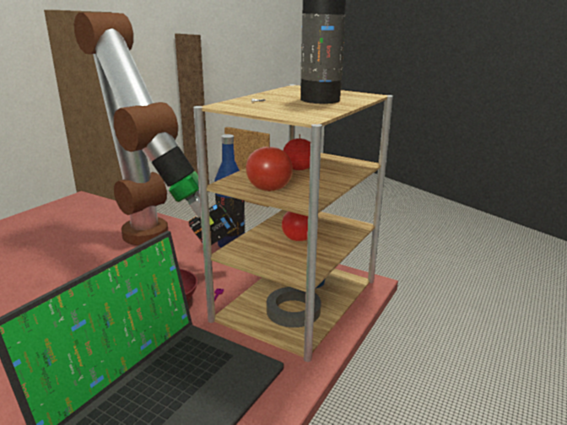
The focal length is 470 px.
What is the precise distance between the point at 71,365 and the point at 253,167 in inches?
16.54

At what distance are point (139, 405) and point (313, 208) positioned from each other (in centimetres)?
41.8

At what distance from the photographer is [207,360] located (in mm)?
850

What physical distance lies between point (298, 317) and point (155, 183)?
57.2 cm

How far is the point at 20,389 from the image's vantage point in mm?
666

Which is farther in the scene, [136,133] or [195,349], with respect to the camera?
[136,133]

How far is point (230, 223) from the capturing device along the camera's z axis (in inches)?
43.35

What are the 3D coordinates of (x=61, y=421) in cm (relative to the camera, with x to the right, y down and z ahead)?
(-33.3, 31.4, 71.9)

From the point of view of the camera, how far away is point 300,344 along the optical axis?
2.956ft

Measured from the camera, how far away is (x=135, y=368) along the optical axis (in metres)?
0.833

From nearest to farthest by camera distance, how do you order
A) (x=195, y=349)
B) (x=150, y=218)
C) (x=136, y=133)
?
1. (x=195, y=349)
2. (x=136, y=133)
3. (x=150, y=218)

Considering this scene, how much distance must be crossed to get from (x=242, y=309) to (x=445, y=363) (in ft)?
5.133

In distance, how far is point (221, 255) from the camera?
3.037ft

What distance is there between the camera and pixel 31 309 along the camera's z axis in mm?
672

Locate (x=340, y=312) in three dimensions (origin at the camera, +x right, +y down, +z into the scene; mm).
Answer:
(122, 213, 996)

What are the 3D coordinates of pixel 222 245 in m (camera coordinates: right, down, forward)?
(-0.163, 0.090, 1.265)

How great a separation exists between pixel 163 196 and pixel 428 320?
5.821ft

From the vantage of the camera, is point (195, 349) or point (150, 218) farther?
point (150, 218)

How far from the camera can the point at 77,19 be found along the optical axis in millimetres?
1138

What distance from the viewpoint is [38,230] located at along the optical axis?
1.361m

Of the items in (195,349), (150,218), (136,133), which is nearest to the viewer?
(195,349)

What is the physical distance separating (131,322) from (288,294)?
343 millimetres
